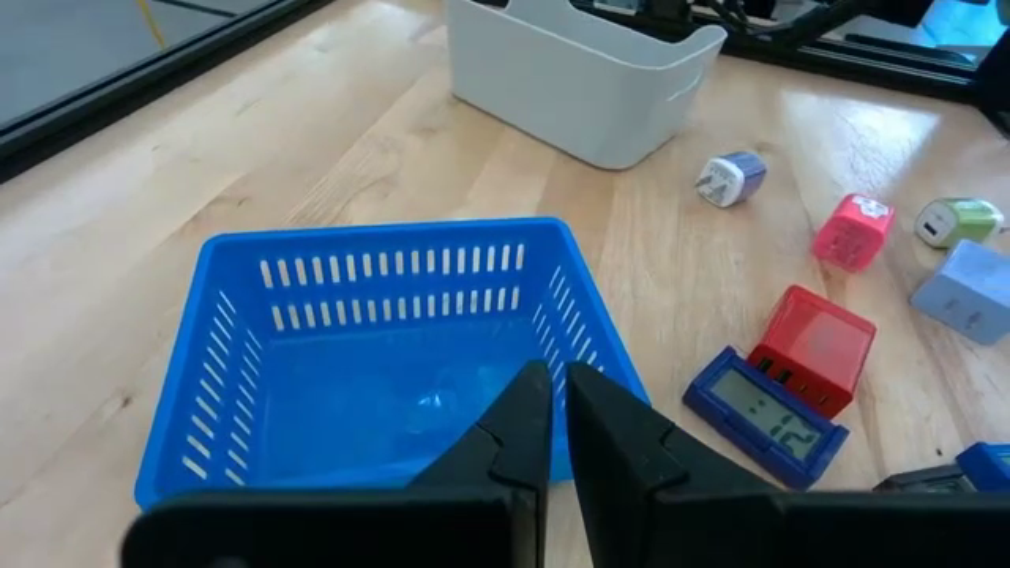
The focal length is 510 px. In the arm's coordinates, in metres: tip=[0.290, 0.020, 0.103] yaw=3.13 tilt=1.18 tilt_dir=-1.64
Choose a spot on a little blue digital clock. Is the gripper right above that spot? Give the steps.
Little blue digital clock: at (791, 439)
Going straight down, the gripper lands: below the picture
Gap right in the picture ≈ 0.127 m
Gap up in the picture ≈ 0.051 m
Picture right, in the arm's axes = (cos(yaw), sin(yaw)) = (cos(3.13), sin(3.13)) = (-1.000, 0.012)
Picture up, in the arm's axes = (-sin(yaw), cos(yaw)) = (-0.012, -1.000)
Move = gap right · picture right + gap up · picture up = 0.127 · (-1.000, 0.012) + 0.051 · (-0.012, -1.000) = (-0.128, -0.049) m
Goal = tip + move = (0.290, 0.020) + (-0.128, -0.049) = (0.162, -0.029) m
Length of the move = √((-0.128)² + (-0.049)²) = 0.137 m
Lined up (within 0.02 m)? 0.137 ≥ 0.02, so no
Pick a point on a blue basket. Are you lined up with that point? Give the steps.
Blue basket: at (363, 330)
Going straight down, the gripper lands: below the picture
Gap right in the picture ≈ -0.068 m
Gap up in the picture ≈ 0.102 m
Picture right, in the arm's axes = (cos(yaw), sin(yaw)) = (cos(3.13), sin(3.13)) = (-1.000, 0.012)
Picture up, in the arm's axes = (-sin(yaw), cos(yaw)) = (-0.012, -1.000)
Move = gap right · picture right + gap up · picture up = -0.068 · (-1.000, 0.012) + 0.102 · (-0.012, -1.000) = (0.067, -0.103) m
Goal = tip + move = (0.290, 0.020) + (0.067, -0.103) = (0.357, -0.083) m
Length of the move = √(0.067² + (-0.103)²) = 0.123 m
Lined up (within 0.02 m)? 0.123 ≥ 0.02, so no
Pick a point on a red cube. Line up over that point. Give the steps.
Red cube: at (811, 349)
Going straight down, the gripper lands: below the picture
Gap right in the picture ≈ 0.147 m
Gap up in the picture ≈ 0.092 m
Picture right, in the arm's axes = (cos(yaw), sin(yaw)) = (cos(3.13), sin(3.13)) = (-1.000, 0.012)
Picture up, in the arm's axes = (-sin(yaw), cos(yaw)) = (-0.012, -1.000)
Move = gap right · picture right + gap up · picture up = 0.147 · (-1.000, 0.012) + 0.092 · (-0.012, -1.000) = (-0.148, -0.090) m
Goal = tip + move = (0.290, 0.020) + (-0.148, -0.090) = (0.142, -0.070) m
Length of the move = √((-0.148)² + (-0.090)²) = 0.173 m
Already lined up (within 0.02 m)? 0.173 ≥ 0.02, so no
